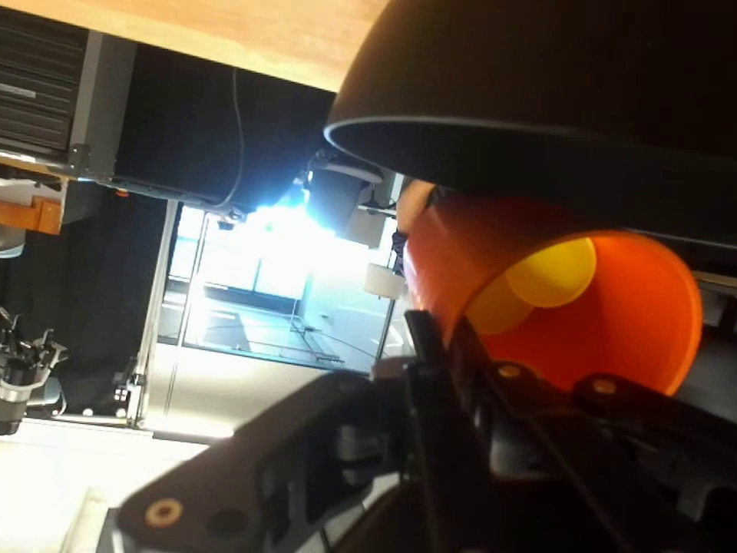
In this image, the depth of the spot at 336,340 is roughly 5.59 m.
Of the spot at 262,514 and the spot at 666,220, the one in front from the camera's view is the spot at 262,514.
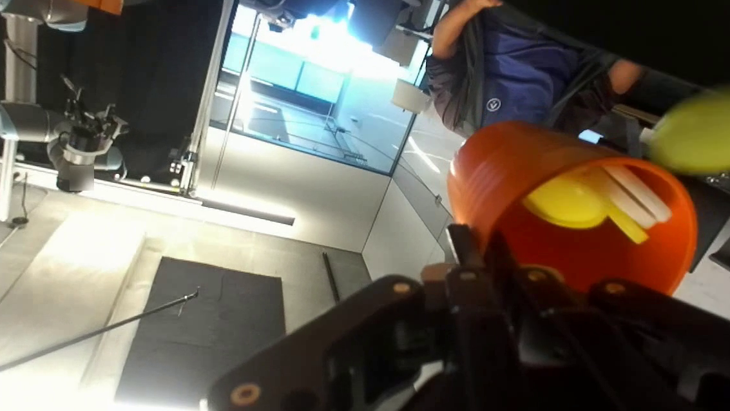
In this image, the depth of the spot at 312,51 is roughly 5.06 m.
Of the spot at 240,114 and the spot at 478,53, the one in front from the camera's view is the spot at 478,53.
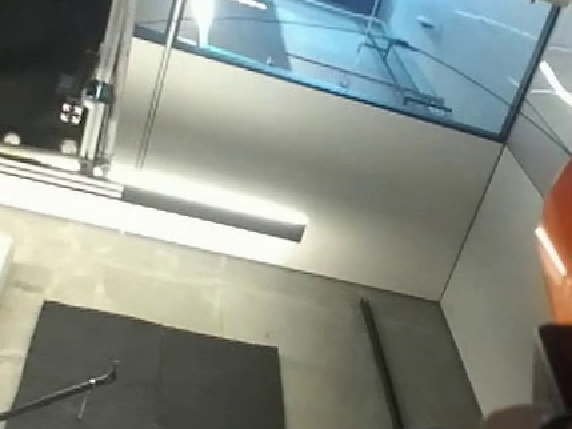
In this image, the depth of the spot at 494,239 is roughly 5.35 m.
